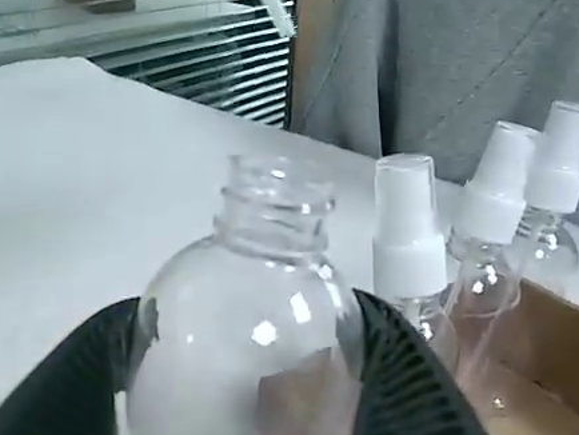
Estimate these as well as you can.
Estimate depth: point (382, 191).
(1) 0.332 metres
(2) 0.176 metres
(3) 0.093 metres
2
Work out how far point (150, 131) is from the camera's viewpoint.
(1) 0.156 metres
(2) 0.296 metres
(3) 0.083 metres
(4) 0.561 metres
4
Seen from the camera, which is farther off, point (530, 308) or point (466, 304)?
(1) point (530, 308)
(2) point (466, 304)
1
